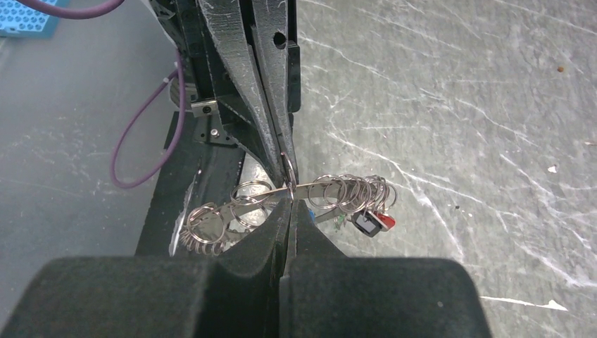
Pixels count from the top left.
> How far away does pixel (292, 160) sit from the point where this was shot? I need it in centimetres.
Roughly 16.6cm from the viewpoint.
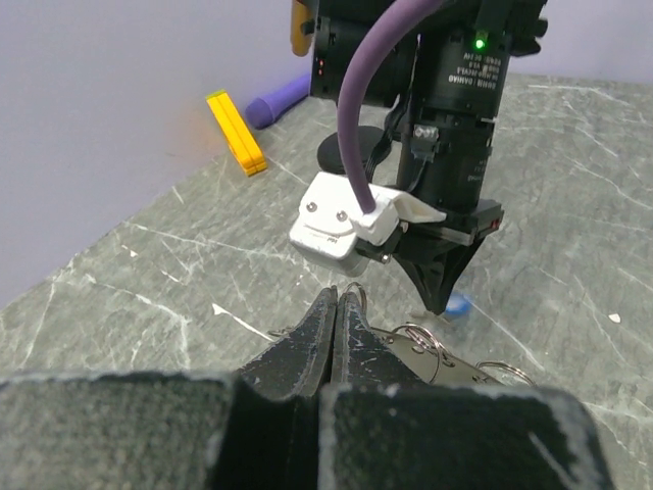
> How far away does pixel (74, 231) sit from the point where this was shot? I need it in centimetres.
Roughly 64.5cm from the viewpoint.
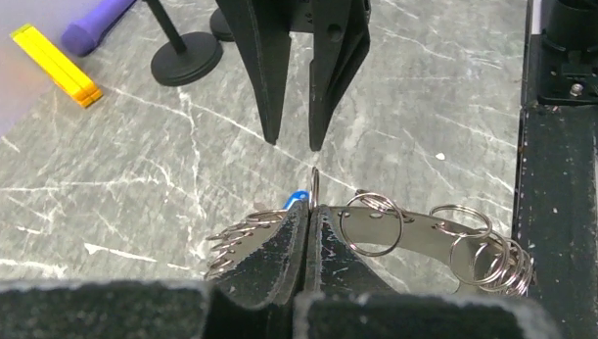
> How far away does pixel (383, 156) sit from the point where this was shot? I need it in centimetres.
Roughly 44.6cm from the viewpoint.
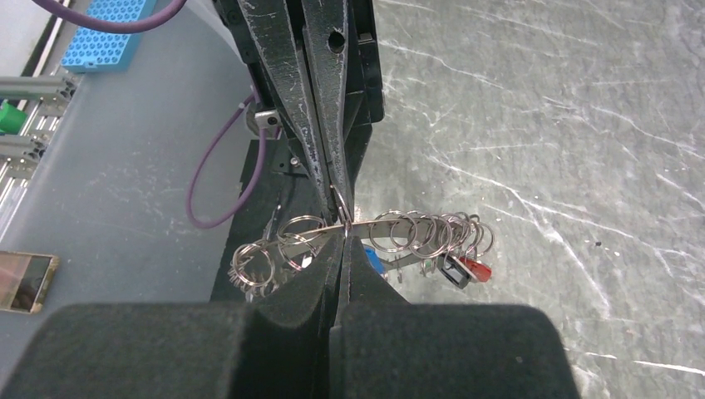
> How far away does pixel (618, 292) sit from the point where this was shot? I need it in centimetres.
Roughly 35.7cm from the viewpoint.
